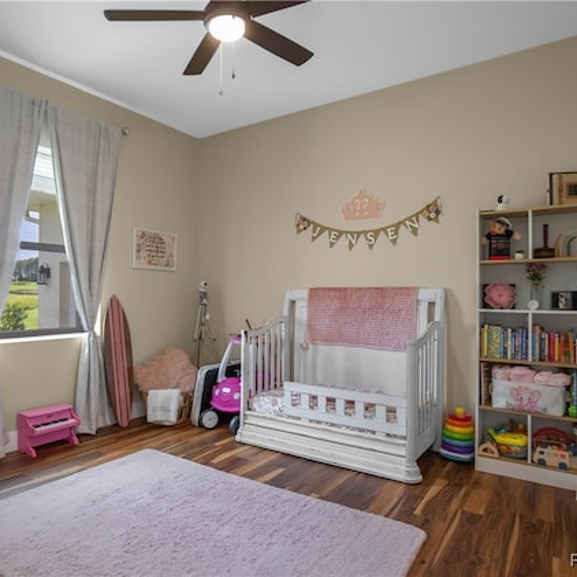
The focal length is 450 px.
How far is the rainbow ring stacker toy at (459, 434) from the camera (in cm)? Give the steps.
Edge pixels: (463, 408), (455, 461)
True size ≈ 34.2 cm
Size in pixels = sqrt((463 - 455)^2 + (461 - 408)^2) = 54 px
Depth = focal length * true size / size in pixels = 450 * 34.2 / 54 = 285.0 cm
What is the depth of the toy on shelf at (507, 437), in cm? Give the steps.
Edge pixels: (487, 434), (527, 434)
True size ≈ 24.3 cm
Size in pixels = 527 - 487 = 40 px
Depth = focal length * true size / size in pixels = 450 * 24.3 / 40 = 273.4 cm
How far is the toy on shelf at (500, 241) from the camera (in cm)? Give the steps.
Edge pixels: (500, 217), (500, 260)
True size ≈ 27.1 cm
Size in pixels = 260 - 217 = 43 px
Depth = focal length * true size / size in pixels = 450 * 27.1 / 43 = 283.6 cm
